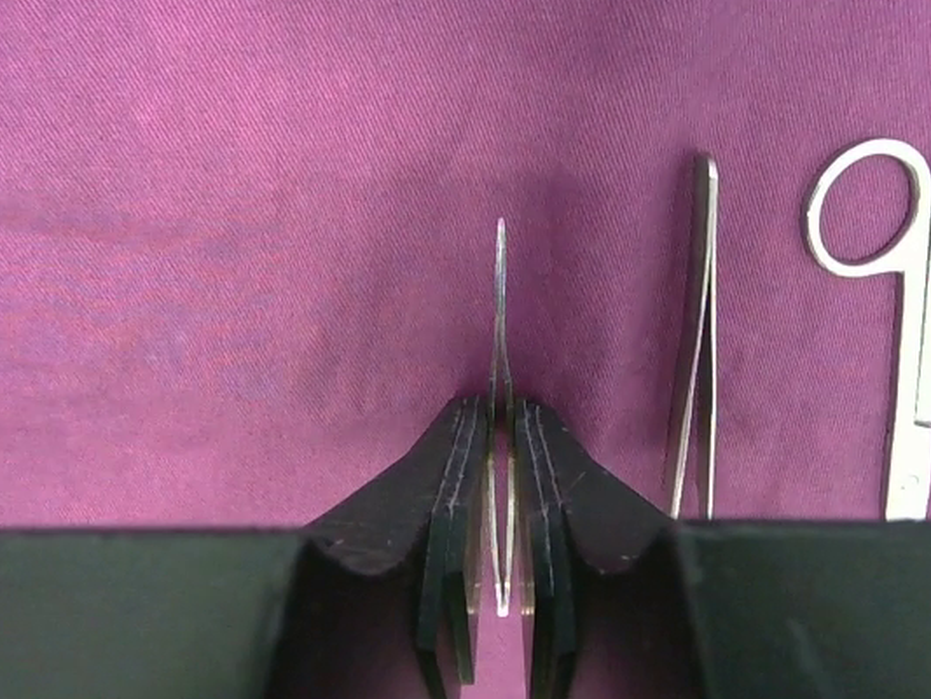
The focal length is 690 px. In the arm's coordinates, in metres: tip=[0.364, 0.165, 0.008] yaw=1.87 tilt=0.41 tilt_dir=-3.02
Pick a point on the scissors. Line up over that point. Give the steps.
Scissors: pixel (923, 252)
Spot straight below the gripper: (489, 407)
Gap right in the image ≈ 0.089 m
Gap up in the image ≈ 0.034 m
Image right, in the arm's axes = (cos(yaw), sin(yaw)) = (cos(1.87), sin(1.87)) = (-0.295, 0.956)
Image up, in the arm's axes = (-sin(yaw), cos(yaw)) = (-0.956, -0.295)
Move = gap right * image right + gap up * image up = 0.089 * (-0.295, 0.956) + 0.034 * (-0.956, -0.295) = (-0.059, 0.075) m
Target = tip + move = (0.364, 0.165) + (-0.059, 0.075) = (0.305, 0.240) m
Distance to move = sqrt((-0.059)^2 + 0.075^2) = 0.095 m
Lined up before moving (within 0.02 m)? 0.095 >= 0.02, so no
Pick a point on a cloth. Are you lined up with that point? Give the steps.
Cloth: pixel (248, 131)
Spot straight below the gripper: (489, 407)
Gap right in the image ≈ -0.042 m
Gap up in the image ≈ 0.059 m
Image right, in the arm's axes = (cos(yaw), sin(yaw)) = (cos(1.87), sin(1.87)) = (-0.295, 0.956)
Image up, in the arm's axes = (-sin(yaw), cos(yaw)) = (-0.956, -0.295)
Move = gap right * image right + gap up * image up = -0.042 * (-0.295, 0.956) + 0.059 * (-0.956, -0.295) = (-0.044, -0.058) m
Target = tip + move = (0.364, 0.165) + (-0.044, -0.058) = (0.320, 0.107) m
Distance to move = sqrt((-0.044)^2 + (-0.058)^2) = 0.073 m
Lined up (within 0.02 m)? 0.073 >= 0.02, so no
